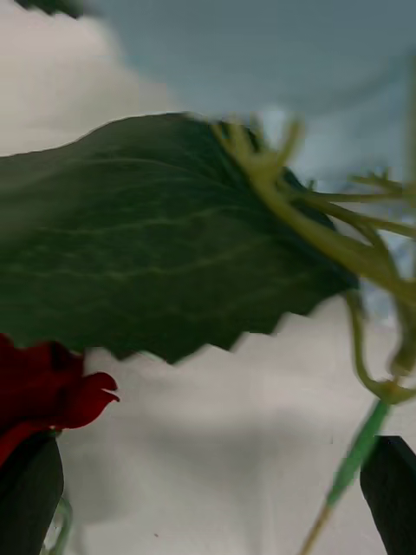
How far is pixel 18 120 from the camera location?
109mm

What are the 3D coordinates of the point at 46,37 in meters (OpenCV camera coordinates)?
(-0.048, -0.073, 0.102)

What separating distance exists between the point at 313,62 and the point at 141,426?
143 mm

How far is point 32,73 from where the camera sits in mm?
105

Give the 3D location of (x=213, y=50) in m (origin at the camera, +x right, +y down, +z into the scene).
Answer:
(0.003, -0.068, 0.100)

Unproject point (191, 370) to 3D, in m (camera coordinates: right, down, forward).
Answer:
(-0.005, 0.035, 0.130)

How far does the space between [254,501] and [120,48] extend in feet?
0.58

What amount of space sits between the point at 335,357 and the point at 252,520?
0.09m

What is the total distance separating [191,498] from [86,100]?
0.16 meters

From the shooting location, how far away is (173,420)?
137mm

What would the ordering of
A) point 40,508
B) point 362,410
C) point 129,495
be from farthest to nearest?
point 129,495, point 362,410, point 40,508

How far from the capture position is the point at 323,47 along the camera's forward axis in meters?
0.10

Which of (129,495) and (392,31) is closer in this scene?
(392,31)

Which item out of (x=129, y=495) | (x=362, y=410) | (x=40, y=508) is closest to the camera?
(x=40, y=508)

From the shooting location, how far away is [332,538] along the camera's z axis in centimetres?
14.8

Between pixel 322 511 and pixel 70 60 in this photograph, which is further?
pixel 322 511

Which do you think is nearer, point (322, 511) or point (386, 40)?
point (386, 40)

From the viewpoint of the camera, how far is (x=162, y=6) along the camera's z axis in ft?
0.32

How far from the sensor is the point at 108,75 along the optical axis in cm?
10.4

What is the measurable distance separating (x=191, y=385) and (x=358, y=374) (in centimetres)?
6.3

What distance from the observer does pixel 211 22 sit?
9.8 centimetres

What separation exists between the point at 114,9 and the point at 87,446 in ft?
0.52

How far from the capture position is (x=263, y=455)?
0.14 m
